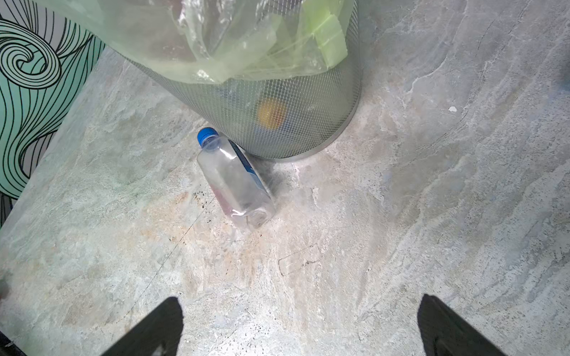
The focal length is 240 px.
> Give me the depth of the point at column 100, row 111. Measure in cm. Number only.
55.9
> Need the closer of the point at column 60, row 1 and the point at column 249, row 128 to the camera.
point at column 60, row 1
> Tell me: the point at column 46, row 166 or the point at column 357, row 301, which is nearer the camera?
point at column 357, row 301
